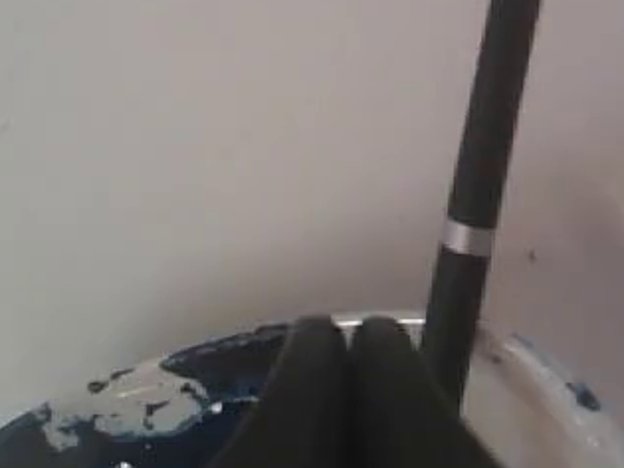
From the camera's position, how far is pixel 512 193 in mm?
214

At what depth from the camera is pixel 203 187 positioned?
10.89 inches

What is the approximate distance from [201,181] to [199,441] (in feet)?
0.23

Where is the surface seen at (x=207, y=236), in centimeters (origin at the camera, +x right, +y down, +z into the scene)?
(-3.0, 0.1, 27.8)

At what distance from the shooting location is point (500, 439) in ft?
0.67

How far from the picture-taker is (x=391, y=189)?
0.769 feet

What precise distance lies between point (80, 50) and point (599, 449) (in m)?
0.20

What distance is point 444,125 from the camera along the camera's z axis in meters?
0.22

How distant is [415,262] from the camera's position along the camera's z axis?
233 millimetres

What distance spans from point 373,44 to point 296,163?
1.54 inches

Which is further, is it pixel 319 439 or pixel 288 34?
pixel 288 34

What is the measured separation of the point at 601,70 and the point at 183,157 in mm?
128

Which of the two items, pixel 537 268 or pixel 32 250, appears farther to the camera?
pixel 32 250

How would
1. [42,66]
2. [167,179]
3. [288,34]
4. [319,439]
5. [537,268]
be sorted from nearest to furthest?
1. [319,439]
2. [537,268]
3. [288,34]
4. [167,179]
5. [42,66]

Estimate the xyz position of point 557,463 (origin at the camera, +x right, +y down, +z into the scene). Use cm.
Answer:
(4.8, 4.4, 19.7)

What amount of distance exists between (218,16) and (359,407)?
0.609 feet

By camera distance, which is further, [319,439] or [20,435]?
[20,435]

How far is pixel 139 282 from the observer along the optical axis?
0.30 metres

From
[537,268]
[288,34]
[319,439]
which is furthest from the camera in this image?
[288,34]

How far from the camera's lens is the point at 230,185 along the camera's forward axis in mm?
270

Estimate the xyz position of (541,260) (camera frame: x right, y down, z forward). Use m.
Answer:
(0.050, 0.006, 0.211)

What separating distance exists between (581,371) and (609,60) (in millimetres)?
65

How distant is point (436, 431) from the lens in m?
0.09
